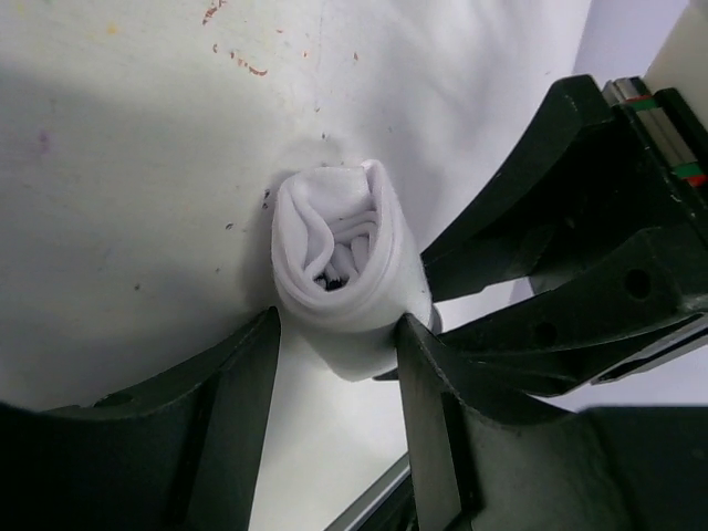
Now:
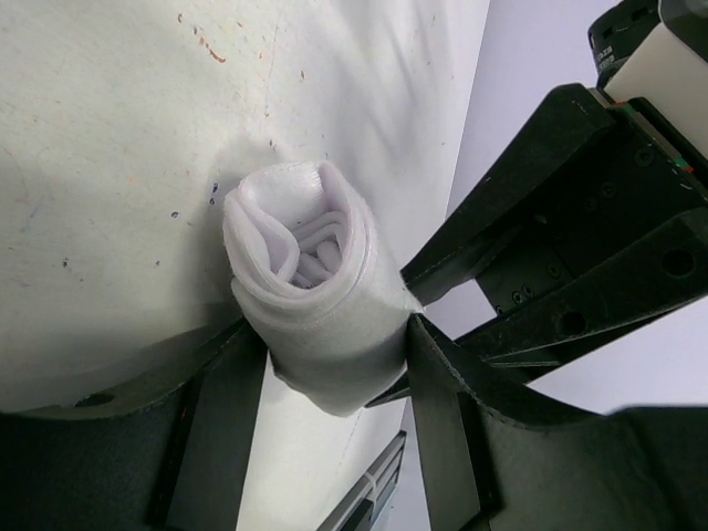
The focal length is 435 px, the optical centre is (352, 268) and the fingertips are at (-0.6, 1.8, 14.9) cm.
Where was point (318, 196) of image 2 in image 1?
[361, 196]
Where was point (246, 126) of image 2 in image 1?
[295, 128]
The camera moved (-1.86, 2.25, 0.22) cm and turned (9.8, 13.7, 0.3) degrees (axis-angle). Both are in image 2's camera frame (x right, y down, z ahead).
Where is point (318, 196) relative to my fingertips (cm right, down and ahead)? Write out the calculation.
Same point in image 1: (361, 196)
Lens distortion: small
Corrected for the turn = (361, 196) rotated by (-9.8, -13.7, -0.3) degrees = (256, 271)
Disparity in y = 271 − 196 = 75 px
Pixels from centre = 271 − 268 = 3 px
Depth = (focal length × move down − pixels from centre × move ahead) / disparity = (435 × 2.25 − 3 × 0.22) / 75 = (978.75 − 0.66) / 75 = 978.09 / 75 = 13.0 cm
Right of the camera = (x − centre x) × depth / focal length = (318 − 352) × 13.0 / 435 = -1.0 cm
Down from the camera = (y − centre y) × depth / focal length = (196 − 268) × 13.0 / 435 = -2.2 cm
Offset = (right, down, depth) − fingertips = (-1.0, -2.2, 13.0) − (-0.6, 1.8, 14.9) = (-0.4, -4.0, -1.9) cm
Between the fingers? no
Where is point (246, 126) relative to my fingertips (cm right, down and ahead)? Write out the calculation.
Same point in image 1: (295, 128)
Lens distortion: small
Corrected for the turn = (295, 128) rotated by (-9.8, -13.7, -0.3) degrees = (187, 201)
Disparity in y = 201 − 126 = 75 px
Pixels from centre = 201 − 268 = -67 px
Depth = (focal length × move down − pixels from centre × move ahead) / disparity = (435 × 2.25 − (-67) × 0.22) / 75 = (978.75 − (-14.74)) / 75 = 993.49 / 75 = 13.2 cm
Right of the camera = (x − centre x) × depth / focal length = (246 − 352) × 13.2 / 435 = -3.2 cm
Down from the camera = (y − centre y) × depth / focal length = (126 − 268) × 13.2 / 435 = -4.3 cm
Offset = (right, down, depth) − fingertips = (-3.2, -4.3, 13.2) − (-0.6, 1.8, 14.9) = (-2.6, -6.1, -1.7) cm
Between the fingers? no
